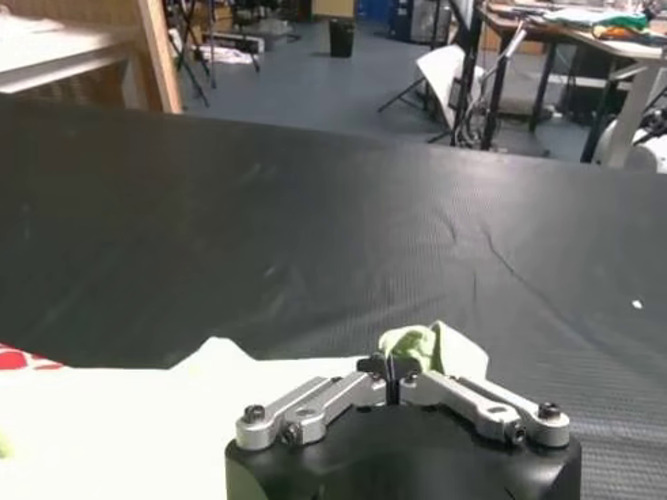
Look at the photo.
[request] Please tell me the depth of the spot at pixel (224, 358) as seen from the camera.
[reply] 23.6 cm
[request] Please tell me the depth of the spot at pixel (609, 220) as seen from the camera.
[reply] 36.7 cm
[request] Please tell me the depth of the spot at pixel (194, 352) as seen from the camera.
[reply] 24.3 cm
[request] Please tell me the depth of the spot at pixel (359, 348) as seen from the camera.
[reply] 24.8 cm
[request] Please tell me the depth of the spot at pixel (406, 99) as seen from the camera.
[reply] 358.6 cm
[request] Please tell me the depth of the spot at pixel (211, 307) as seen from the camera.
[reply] 27.5 cm
